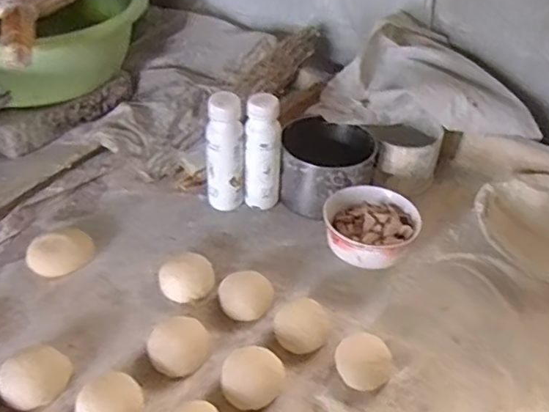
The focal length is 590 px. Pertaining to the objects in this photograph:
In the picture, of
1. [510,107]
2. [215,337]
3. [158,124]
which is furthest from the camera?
[158,124]

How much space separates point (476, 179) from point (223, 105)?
0.442 metres

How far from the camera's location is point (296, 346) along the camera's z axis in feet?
2.172

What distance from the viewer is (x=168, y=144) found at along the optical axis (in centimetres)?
91.0

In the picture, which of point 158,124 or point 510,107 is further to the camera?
point 158,124

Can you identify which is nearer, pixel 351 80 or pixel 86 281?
pixel 86 281

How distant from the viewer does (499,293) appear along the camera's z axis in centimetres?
74.2

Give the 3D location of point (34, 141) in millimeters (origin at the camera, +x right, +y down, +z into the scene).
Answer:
(-356, -96, 926)

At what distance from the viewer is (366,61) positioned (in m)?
0.897

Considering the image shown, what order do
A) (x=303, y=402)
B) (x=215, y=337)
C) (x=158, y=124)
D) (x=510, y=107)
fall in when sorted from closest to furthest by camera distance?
(x=303, y=402)
(x=215, y=337)
(x=510, y=107)
(x=158, y=124)

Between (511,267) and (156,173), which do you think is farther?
(156,173)

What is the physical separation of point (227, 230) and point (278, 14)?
478 millimetres

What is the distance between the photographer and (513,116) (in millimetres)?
854

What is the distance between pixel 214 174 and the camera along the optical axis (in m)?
0.806

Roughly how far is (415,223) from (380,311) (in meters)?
0.129

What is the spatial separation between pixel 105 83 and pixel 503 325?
2.337 ft

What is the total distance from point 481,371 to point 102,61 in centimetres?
69.8

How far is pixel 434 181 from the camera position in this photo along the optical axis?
3.002 ft

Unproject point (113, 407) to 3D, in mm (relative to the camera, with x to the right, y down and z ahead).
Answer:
(-156, 197, 595)

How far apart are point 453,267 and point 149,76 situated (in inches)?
24.44

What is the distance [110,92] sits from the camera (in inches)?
39.28

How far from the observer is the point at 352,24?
41.30 inches

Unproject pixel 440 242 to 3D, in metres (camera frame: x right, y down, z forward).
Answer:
(0.236, 0.051, 0.812)
